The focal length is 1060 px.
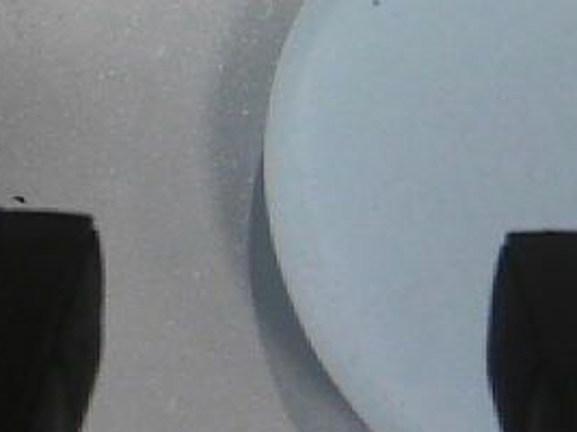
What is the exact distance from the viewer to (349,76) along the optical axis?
29.7 centimetres

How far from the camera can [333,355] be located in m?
0.279

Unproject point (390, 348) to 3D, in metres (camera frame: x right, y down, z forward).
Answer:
(0.027, 0.034, 0.285)

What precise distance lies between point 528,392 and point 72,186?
0.199 metres

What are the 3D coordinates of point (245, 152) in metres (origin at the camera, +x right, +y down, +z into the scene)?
(-0.012, -0.017, 0.289)

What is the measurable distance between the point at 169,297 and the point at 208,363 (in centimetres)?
2.0

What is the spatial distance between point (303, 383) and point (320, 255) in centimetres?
3.3

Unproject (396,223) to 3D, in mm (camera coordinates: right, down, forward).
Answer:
(29, 2, 292)

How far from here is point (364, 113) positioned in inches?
11.64

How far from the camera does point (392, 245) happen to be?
29.1 centimetres

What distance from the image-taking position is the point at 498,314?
114 millimetres

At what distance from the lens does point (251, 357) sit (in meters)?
0.282

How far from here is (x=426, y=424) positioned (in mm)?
284

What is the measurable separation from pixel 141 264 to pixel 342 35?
85 millimetres

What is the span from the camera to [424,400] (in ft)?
0.935

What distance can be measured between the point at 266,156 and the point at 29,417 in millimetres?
205

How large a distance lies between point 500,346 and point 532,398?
1.4 cm

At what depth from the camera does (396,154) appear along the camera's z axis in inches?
11.62
